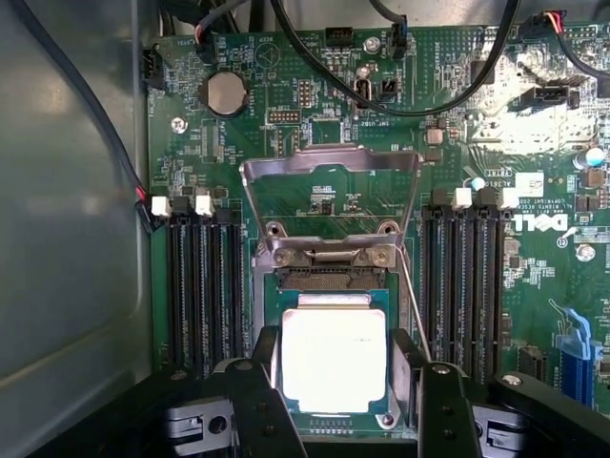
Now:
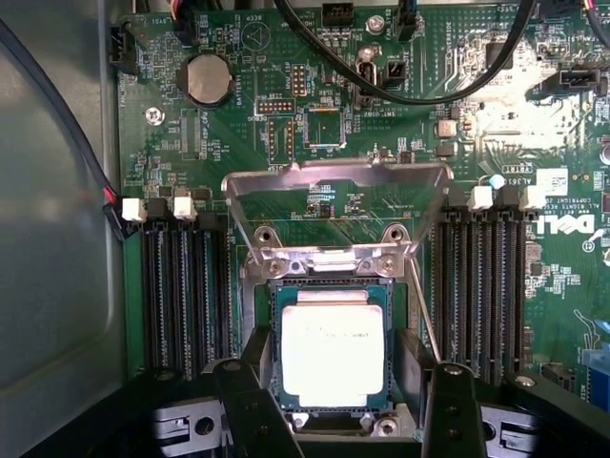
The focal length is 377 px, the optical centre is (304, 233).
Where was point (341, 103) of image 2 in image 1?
[341, 114]
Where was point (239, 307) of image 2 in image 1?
[250, 293]
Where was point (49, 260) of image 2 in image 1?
[93, 247]
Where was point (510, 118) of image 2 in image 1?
[492, 127]
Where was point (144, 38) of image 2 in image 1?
[170, 58]
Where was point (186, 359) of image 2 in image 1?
[203, 337]
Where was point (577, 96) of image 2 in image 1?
[552, 108]
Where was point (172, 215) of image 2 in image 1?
[193, 211]
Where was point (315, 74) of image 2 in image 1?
[318, 89]
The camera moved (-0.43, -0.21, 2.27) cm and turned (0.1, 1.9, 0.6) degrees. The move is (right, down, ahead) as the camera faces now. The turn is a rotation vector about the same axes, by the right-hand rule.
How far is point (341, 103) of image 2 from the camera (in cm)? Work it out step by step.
Match in image 1: (341, 114)
Lens distortion: small
Without the rotation = (341, 114) rotated by (-0.1, -1.9, -0.6) degrees = (327, 115)
Parallax in x = 327 - 341 = -14 px
Pixels from centre = 327 - 304 = 23 px
Depth = (focal length * move right - pixels from centre * move ahead) / parallax = (377 * (-0.43) - 23 * 2.27) / (-14) = (-162.11 - 52.21) / (-14) = -214.32 / (-14) = 15.3 cm
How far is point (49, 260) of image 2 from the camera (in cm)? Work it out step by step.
Match in image 1: (93, 247)
Lens distortion: small
Without the rotation = (93, 247) rotated by (-0.1, -1.9, -0.6) degrees = (76, 250)
Parallax in x = 76 - 49 = 27 px
Pixels from centre = 76 - 304 = -228 px
Depth = (focal length * move right - pixels from centre * move ahead) / parallax = (377 * (-0.43) - (-228) * 2.27) / 27 = (-162.11 - (-517.56)) / 27 = 355.45 / 27 = 13.2 cm
